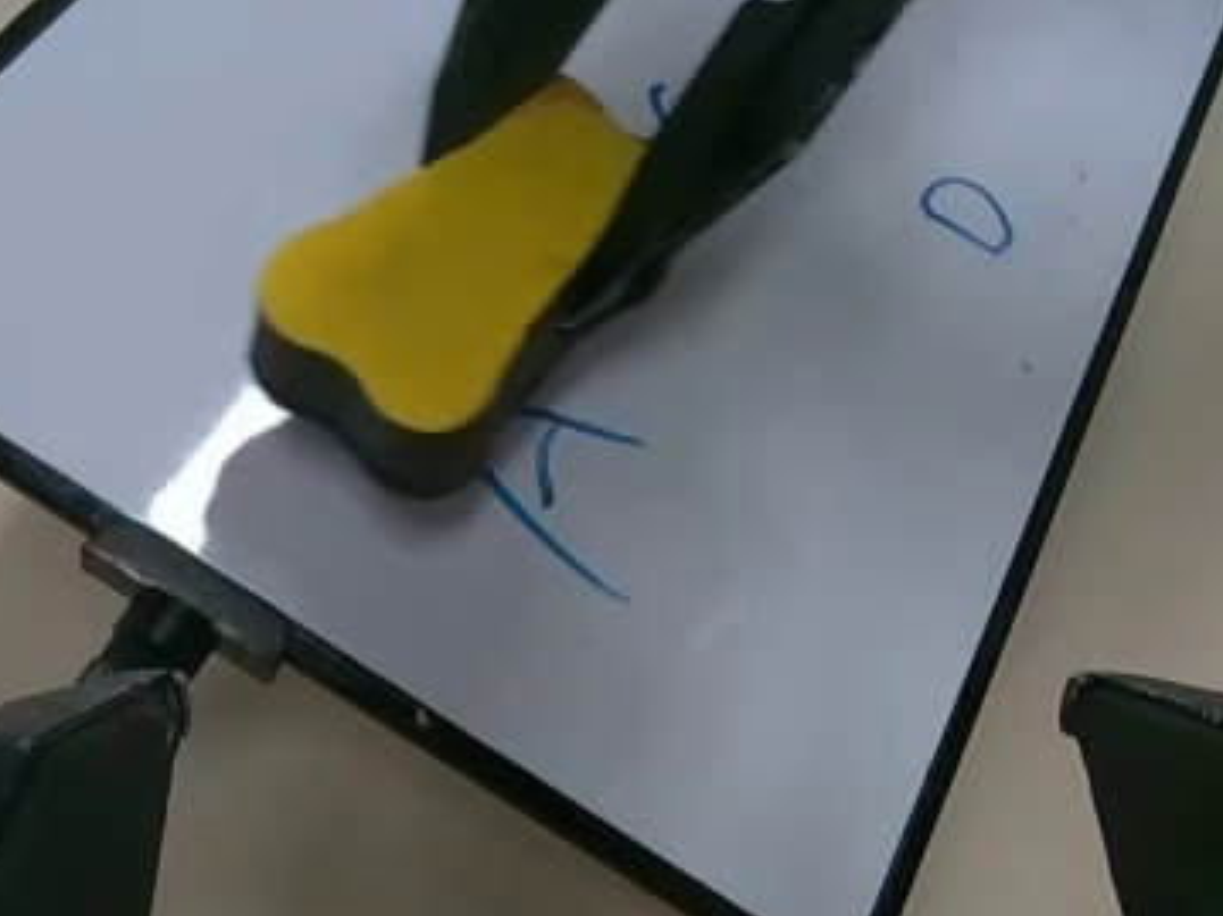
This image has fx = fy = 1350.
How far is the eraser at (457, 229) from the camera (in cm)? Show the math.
Physical size ≈ 5.8 cm
Endpoints: (334, 429), (544, 90)
Size in pixels = sqrt((544 - 334)^2 + (429 - 90)^2) = 399 px
Depth = focal length * physical size / size in pixels = 1350 * 5.8 / 399 = 19.6 cm
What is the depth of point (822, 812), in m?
0.196
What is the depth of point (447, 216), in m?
0.183
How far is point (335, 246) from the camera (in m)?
0.180
